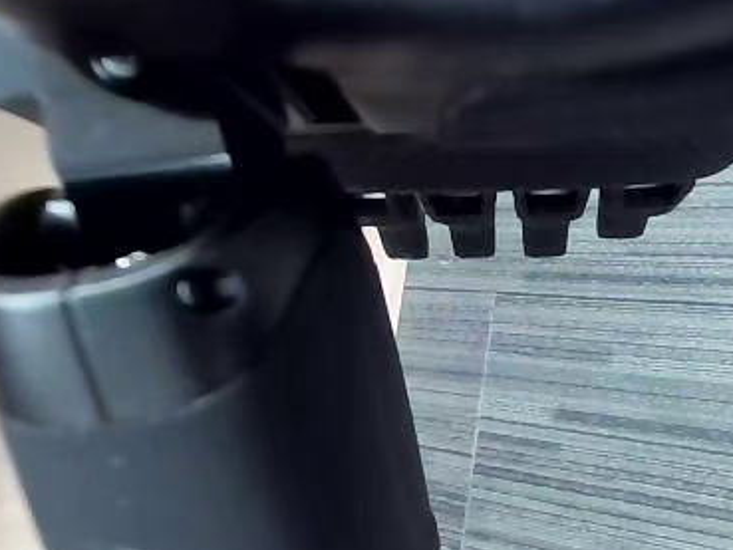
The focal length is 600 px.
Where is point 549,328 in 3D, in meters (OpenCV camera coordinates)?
(0.195, 0.057, 0.614)

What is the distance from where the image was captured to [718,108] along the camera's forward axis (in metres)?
0.048

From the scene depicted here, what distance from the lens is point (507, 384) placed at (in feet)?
2.052

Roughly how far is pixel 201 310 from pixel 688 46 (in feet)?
0.137

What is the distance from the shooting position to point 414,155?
6.7cm

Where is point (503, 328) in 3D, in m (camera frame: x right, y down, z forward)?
(0.151, 0.059, 0.643)

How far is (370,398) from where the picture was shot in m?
0.067

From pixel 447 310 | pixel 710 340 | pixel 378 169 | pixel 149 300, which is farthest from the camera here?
pixel 447 310

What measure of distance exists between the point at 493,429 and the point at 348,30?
2.037 ft

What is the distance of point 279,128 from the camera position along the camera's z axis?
2.39 inches

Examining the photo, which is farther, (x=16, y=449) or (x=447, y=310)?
(x=447, y=310)

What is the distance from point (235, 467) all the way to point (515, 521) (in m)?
0.607

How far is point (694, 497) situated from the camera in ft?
1.635

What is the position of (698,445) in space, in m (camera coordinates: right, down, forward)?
(0.311, 0.160, 0.507)

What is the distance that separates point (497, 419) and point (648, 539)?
0.192m

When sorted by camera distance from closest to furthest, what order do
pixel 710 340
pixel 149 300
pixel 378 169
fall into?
pixel 149 300
pixel 378 169
pixel 710 340

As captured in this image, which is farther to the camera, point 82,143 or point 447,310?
point 447,310

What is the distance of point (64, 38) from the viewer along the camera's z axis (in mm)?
51

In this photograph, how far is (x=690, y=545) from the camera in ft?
1.609

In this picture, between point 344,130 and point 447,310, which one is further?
point 447,310

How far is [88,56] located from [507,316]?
2.035ft

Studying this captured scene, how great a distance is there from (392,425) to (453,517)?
60.9 centimetres

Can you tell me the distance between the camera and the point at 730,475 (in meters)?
0.486
